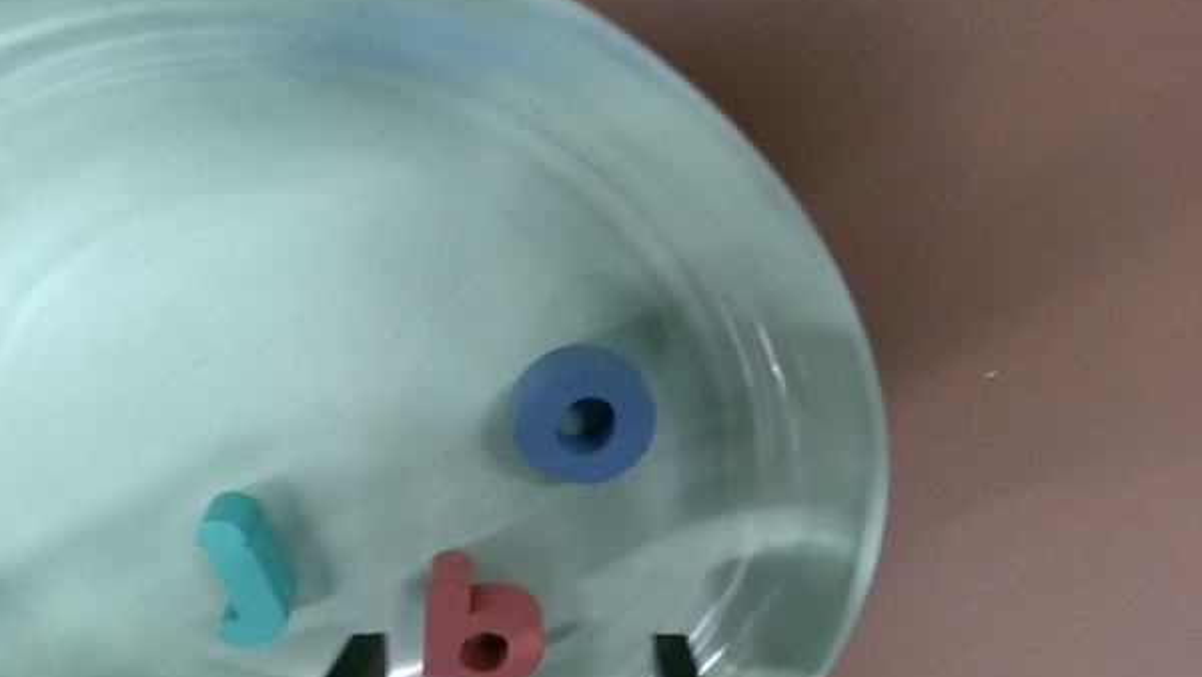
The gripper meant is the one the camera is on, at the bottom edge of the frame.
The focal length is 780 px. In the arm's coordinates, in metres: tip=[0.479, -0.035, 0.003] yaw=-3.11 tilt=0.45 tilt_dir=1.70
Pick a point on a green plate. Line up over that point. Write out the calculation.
Green plate: pixel (221, 249)
Going straight down, the gripper lands at: (518, 672)
Gap right in the picture ≈ -0.043 m
Gap up in the picture ≈ 0.093 m
Picture right, in the arm's axes = (cos(yaw), sin(yaw)) = (cos(-3.11), sin(-3.11)) = (-1.000, -0.032)
Picture up, in the arm's axes = (-sin(yaw), cos(yaw)) = (0.032, -1.000)
Move = gap right · picture right + gap up · picture up = -0.043 · (-1.000, -0.032) + 0.093 · (0.032, -1.000) = (0.046, -0.092) m
Goal = tip + move = (0.479, -0.035) + (0.046, -0.092) = (0.525, -0.127) m
Distance to move = √(0.046² + (-0.092)²) = 0.103 m
Lined up to begin with (within 0.02 m)? 0.103 ≥ 0.02, so no
